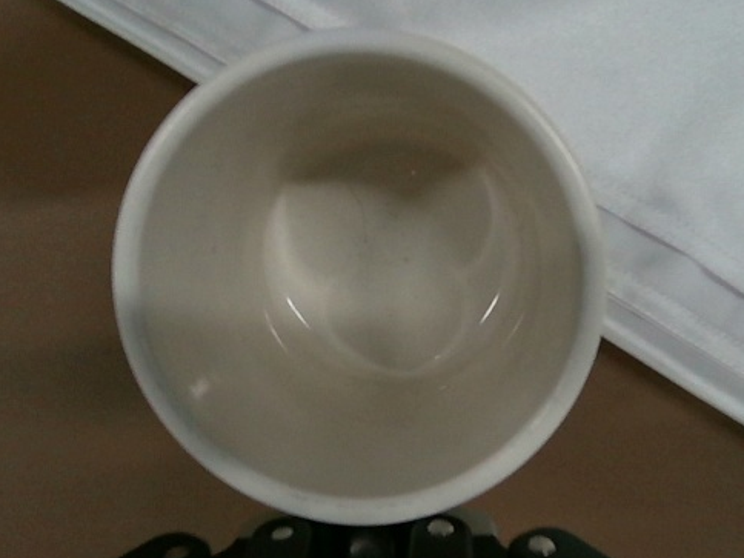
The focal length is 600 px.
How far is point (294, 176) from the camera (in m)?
0.183
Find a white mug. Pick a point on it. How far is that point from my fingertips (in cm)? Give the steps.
Where the fingertips would meet: at (376, 480), depth ~ 16.4 cm
White mug: at (358, 279), depth ~ 19.3 cm
Forward = object depth - fingertip depth = 19.3 - 16.4 = 2.9 cm
Right of the fingertips ~ -0.8 cm
Down from the fingertips ~ -5.5 cm
Straight-line distance = sqrt(forward**2 + right**2 + down**2) = sqrt(2.9**2 + (-0.8)**2 + (-5.5)**2) = 6.3 cm
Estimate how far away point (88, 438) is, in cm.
23.7
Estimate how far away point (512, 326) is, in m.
0.173
